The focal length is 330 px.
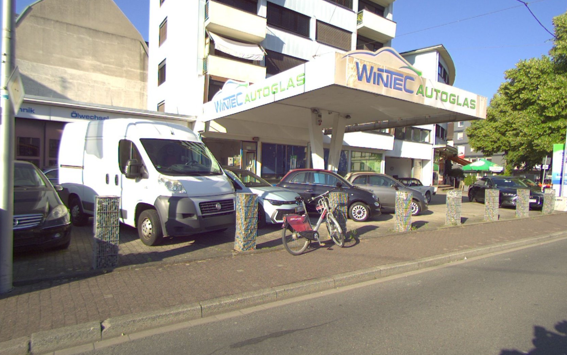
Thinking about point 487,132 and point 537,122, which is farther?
point 487,132

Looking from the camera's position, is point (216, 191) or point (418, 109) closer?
point (216, 191)

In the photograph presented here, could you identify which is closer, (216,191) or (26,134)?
(216,191)

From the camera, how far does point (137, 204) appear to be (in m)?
6.48

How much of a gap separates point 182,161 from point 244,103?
193 inches

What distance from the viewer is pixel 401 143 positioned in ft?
89.0

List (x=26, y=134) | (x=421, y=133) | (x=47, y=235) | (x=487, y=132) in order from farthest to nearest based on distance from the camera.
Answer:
(x=487, y=132) → (x=421, y=133) → (x=26, y=134) → (x=47, y=235)

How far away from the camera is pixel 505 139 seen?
46.7m

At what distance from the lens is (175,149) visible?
8.27 meters

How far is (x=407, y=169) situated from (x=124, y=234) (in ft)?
91.5

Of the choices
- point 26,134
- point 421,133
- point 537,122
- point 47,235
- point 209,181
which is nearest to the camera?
point 47,235

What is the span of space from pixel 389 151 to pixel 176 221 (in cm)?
2299

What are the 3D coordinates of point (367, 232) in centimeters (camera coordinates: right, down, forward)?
(205, 129, 826)

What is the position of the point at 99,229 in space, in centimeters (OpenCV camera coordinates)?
(-263, 71, 465)

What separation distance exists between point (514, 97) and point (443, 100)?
65.3 feet

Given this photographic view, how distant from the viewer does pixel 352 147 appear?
78.3 feet

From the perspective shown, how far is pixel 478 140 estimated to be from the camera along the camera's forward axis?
47.3 m

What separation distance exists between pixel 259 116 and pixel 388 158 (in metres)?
18.3

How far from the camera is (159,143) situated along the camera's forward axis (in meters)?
7.73

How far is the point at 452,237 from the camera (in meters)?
8.04

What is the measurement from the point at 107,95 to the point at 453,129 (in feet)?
234

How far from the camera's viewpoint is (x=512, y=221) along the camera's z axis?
1094 centimetres

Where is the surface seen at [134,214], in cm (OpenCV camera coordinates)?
(-293, 70, 642)
